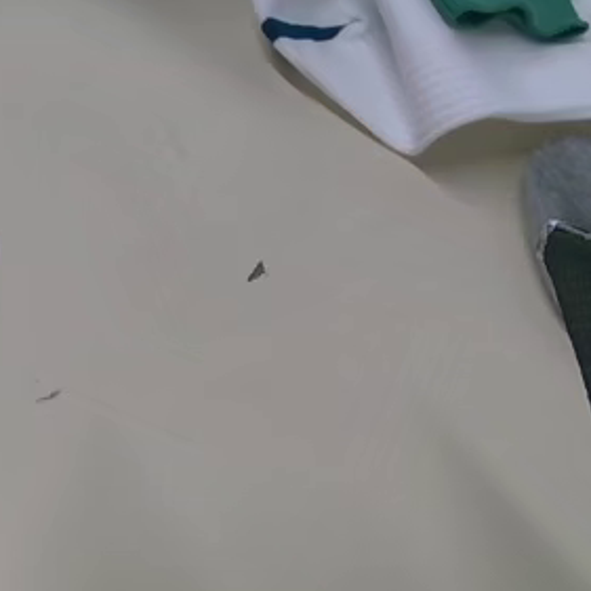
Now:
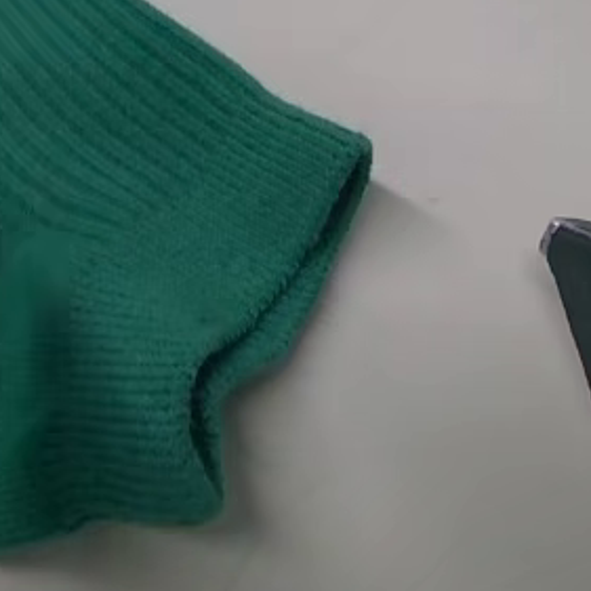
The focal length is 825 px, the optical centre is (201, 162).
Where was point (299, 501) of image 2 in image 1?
out of view
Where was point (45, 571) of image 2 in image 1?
out of view
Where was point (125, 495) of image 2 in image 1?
out of view
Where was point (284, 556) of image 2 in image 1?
out of view
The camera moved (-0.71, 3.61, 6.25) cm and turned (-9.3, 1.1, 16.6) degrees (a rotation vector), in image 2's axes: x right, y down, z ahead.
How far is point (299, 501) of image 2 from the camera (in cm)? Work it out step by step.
Same point in image 1: out of view, so can't triangulate
Depth by eye ≈ 9.8 cm
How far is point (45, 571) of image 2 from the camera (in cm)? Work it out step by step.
Same point in image 1: out of view, so can't triangulate
Depth by eye ≈ 9.6 cm
